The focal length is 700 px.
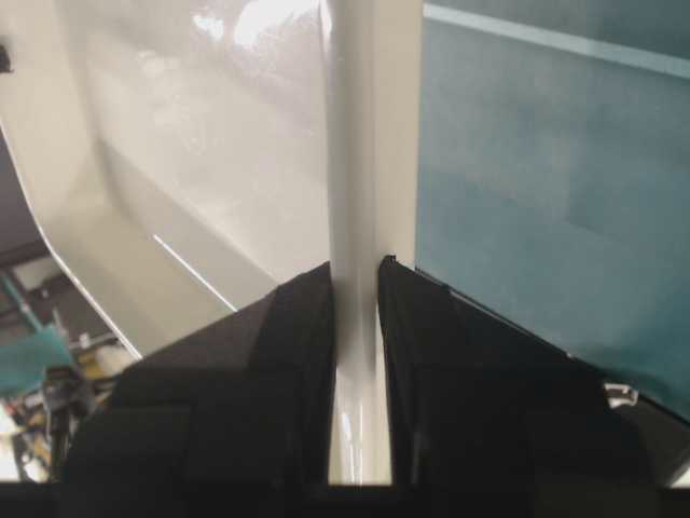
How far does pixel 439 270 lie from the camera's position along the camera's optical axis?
32.10 inches

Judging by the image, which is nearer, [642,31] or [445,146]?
[642,31]

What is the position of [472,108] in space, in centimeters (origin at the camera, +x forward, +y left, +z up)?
(68.2, -12.0, 16.0)

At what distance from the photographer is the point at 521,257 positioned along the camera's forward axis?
702 mm

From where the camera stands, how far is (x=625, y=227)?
1.932 feet

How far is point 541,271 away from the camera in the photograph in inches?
26.99

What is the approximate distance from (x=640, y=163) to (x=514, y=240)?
0.17m

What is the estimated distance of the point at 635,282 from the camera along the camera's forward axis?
0.60 meters

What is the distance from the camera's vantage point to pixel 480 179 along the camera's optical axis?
70.8 centimetres

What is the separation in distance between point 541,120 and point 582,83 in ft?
0.16

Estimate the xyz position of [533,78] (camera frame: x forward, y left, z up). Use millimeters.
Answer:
(608, -158, 169)

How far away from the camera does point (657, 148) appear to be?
1.756 ft

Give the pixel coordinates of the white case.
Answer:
(217, 141)

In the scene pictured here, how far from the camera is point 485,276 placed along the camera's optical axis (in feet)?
2.48

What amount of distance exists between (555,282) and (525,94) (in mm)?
179

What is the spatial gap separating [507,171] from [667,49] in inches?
7.58
